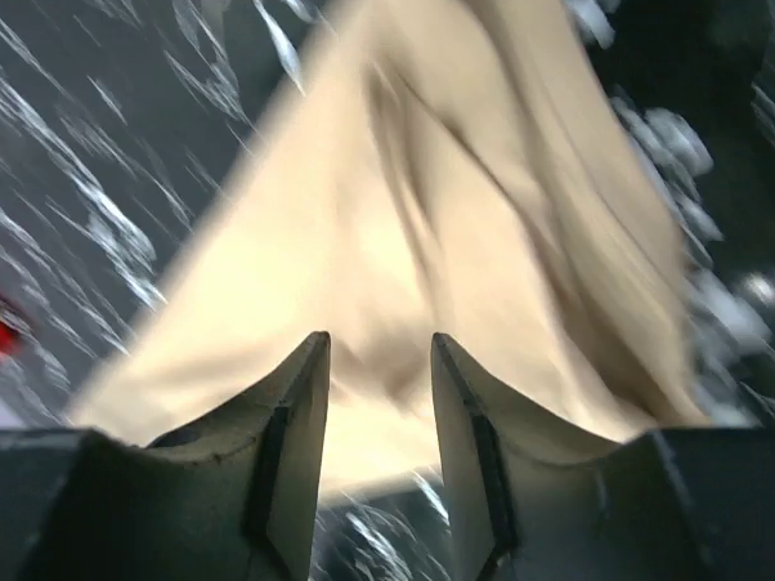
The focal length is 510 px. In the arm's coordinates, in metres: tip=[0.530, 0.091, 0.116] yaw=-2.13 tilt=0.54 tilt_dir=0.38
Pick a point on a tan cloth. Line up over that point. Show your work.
Tan cloth: at (449, 184)
Going straight down, the gripper lands at: (476, 216)
Offset right in the image ≈ -0.012 m
Offset up in the image ≈ 0.013 m
Image right, in the arm's axes = (cos(yaw), sin(yaw)) = (cos(-2.13), sin(-2.13)) = (-0.531, -0.848)
Image up, in the arm's axes = (-sin(yaw), cos(yaw)) = (0.848, -0.531)
Move = offset right × image right + offset up × image up = -0.012 × (-0.531, -0.848) + 0.013 × (0.848, -0.531) = (0.017, 0.003) m
Target = tip + move = (0.530, 0.091) + (0.017, 0.003) = (0.547, 0.094) m
Distance to move = √(0.017² + 0.003²) = 0.017 m
Lined up before the move (within 0.02 m)? 0.017 < 0.02, so yes
